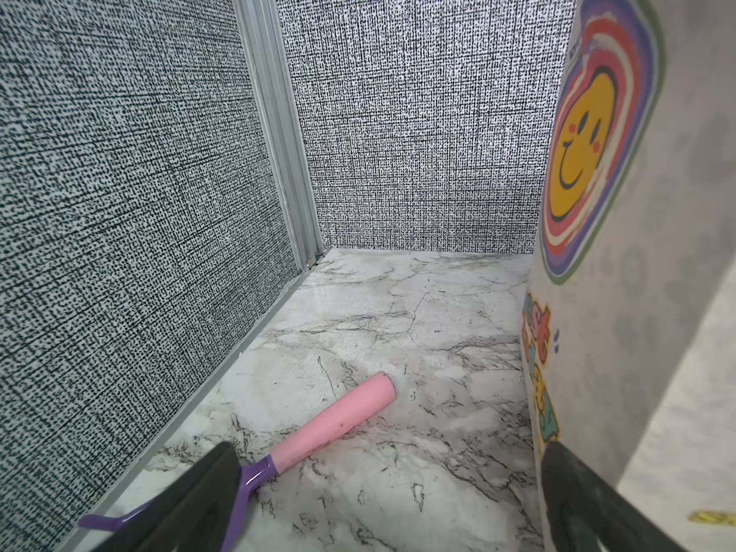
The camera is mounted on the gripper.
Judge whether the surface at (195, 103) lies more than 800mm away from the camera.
No
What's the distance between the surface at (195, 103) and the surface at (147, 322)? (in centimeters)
~23.6cm
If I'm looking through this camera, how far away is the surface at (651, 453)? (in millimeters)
~79mm
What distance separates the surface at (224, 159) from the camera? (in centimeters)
~41.0cm
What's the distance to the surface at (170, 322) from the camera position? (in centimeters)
~34.1cm
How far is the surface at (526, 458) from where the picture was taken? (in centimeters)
~20.2cm
